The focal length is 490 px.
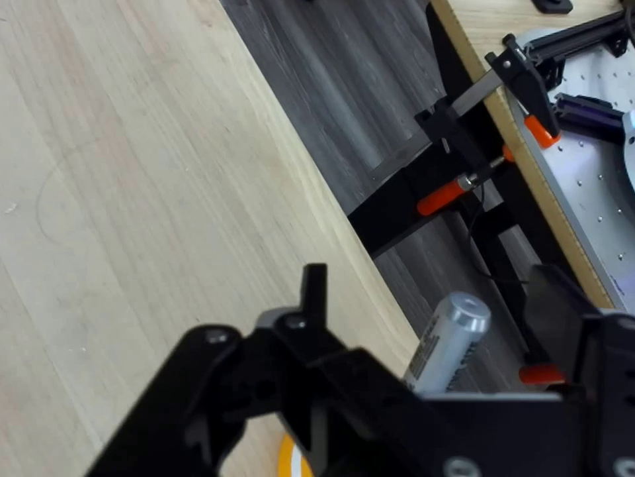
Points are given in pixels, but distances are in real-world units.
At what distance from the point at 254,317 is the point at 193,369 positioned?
183 millimetres

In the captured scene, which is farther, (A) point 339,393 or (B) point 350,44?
(B) point 350,44

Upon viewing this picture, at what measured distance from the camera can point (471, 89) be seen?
1.618 ft

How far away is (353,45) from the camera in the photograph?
1711 millimetres

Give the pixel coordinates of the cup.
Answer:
(292, 460)

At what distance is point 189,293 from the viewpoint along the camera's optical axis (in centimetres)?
27.3

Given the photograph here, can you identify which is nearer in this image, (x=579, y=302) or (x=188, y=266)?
(x=579, y=302)

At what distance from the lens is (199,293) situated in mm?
275

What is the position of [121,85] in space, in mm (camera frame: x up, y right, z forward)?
(94, -120, 303)

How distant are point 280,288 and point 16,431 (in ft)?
0.472

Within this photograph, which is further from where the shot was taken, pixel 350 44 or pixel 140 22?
pixel 350 44

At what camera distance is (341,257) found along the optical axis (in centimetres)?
32.4

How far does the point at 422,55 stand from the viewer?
1.861 meters

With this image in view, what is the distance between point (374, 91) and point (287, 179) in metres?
1.436

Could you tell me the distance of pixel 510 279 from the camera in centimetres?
151.1

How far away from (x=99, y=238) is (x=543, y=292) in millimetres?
219

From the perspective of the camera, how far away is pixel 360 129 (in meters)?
1.577

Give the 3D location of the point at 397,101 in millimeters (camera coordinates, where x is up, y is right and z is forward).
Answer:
(482, 284, 1701)
